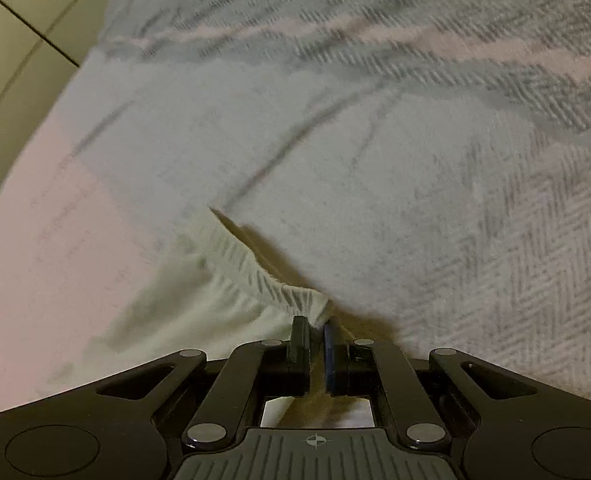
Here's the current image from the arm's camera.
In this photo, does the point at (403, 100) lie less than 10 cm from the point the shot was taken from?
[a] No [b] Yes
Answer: a
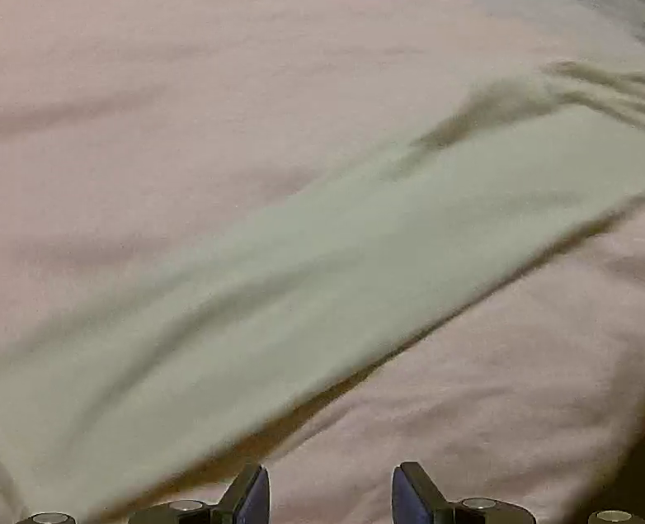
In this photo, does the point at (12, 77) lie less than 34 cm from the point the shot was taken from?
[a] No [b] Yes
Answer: a
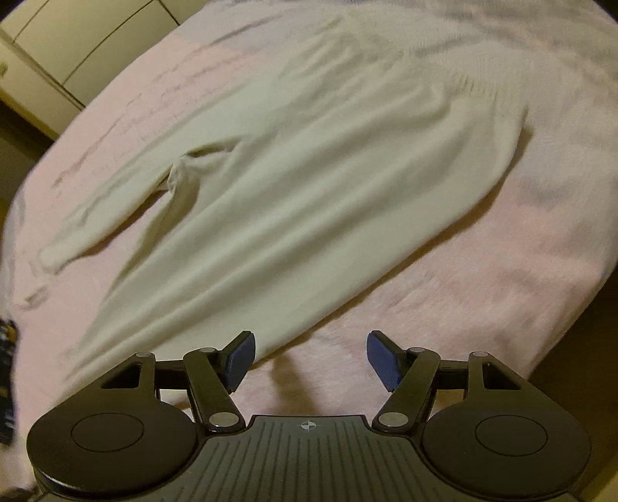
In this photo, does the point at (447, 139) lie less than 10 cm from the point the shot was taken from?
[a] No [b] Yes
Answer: a
